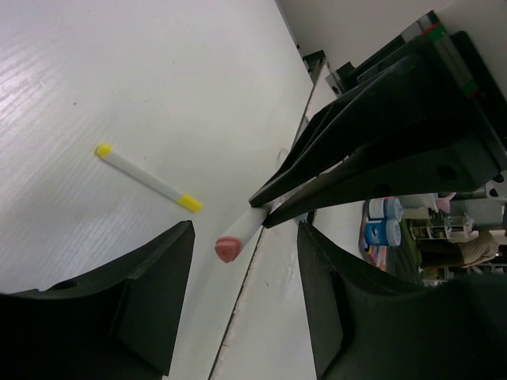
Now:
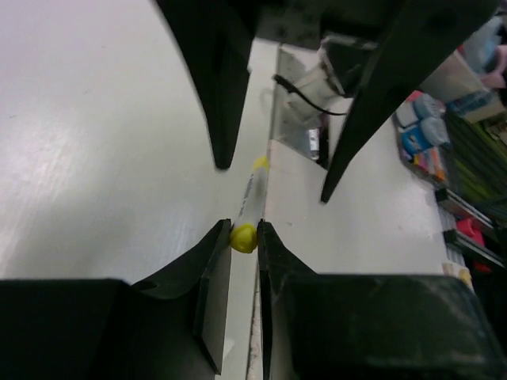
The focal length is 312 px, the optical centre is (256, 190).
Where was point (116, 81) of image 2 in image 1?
[174, 99]
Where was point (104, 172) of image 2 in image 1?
[136, 188]
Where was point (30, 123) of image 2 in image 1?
[88, 116]
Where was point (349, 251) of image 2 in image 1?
[302, 322]
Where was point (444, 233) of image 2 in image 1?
hidden
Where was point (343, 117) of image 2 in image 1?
hidden
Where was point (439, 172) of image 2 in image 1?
[382, 267]
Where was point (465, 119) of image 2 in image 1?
hidden
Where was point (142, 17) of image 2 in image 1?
[212, 46]
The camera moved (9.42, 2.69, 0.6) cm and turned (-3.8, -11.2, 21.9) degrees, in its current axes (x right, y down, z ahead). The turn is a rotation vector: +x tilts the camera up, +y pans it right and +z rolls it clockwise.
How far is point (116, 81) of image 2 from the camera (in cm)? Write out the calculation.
Match in image 1: (174, 99)
Lens distortion: small
With the camera's turn undone = (174, 99) rotated by (3.8, 11.2, -21.9) degrees = (204, 106)
Shift in x = 204 - 116 = 88 px
Pixels from centre = 204 - 256 = -52 px
Depth = (focal length * move right - pixels from centre * move ahead) / shift = (312 * 9.42 - (-52) * 0.6) / 88 = (2939.04 - (-31.2)) / 88 = 2970.24 / 88 = 33.8 cm
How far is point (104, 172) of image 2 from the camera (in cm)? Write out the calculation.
Match in image 1: (136, 188)
Lens distortion: small
With the camera's turn undone = (136, 188) rotated by (3.8, 11.2, -21.9) degrees = (204, 200)
Shift in x = 204 - 104 = 100 px
Pixels from centre = 204 - 256 = -52 px
Depth = (focal length * move right - pixels from centre * move ahead) / shift = (312 * 9.42 - (-52) * 0.6) / 100 = (2939.04 - (-31.2)) / 100 = 2970.24 / 100 = 29.7 cm
